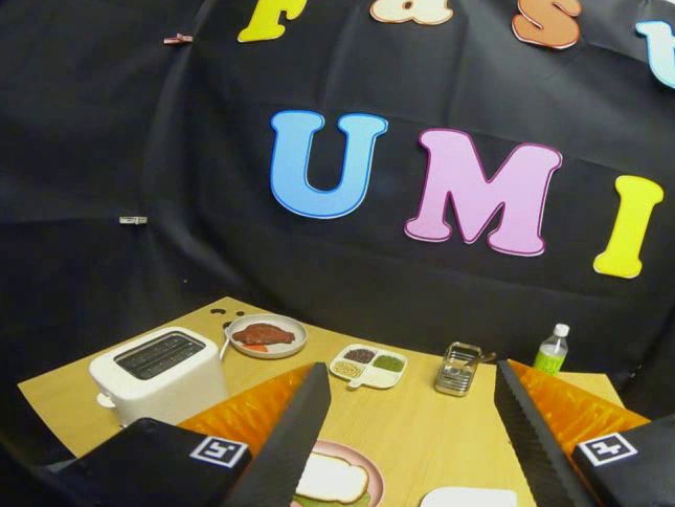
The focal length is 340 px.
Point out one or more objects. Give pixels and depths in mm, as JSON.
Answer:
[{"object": "divided dish", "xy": [368, 366], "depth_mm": 721}, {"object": "bottle", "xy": [550, 350], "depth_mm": 563}, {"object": "round pink plate", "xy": [375, 482], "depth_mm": 385}, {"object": "wooden counter", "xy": [410, 437], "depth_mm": 510}, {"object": "boxy white toaster", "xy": [159, 374], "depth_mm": 405}]

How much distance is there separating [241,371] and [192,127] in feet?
2.889

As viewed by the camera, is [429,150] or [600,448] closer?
[600,448]

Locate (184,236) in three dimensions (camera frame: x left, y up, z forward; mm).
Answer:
(529, 57, 1096)

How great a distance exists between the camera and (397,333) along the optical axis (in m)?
0.891

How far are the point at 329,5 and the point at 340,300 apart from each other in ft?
3.288

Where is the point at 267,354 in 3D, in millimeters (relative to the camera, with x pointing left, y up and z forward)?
(167, -258, 736)

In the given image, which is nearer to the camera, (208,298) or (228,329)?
(228,329)

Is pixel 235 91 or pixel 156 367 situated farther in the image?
pixel 235 91

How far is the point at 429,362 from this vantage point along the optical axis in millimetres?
759

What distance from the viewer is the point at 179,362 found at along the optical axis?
445mm

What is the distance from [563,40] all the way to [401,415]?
1.087 meters

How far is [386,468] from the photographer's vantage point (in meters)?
0.434

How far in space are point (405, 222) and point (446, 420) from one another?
526mm

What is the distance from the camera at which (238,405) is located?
0.114 metres

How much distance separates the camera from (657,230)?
58.5 centimetres

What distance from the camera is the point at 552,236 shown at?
2.295 ft

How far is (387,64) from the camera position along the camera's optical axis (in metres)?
0.758
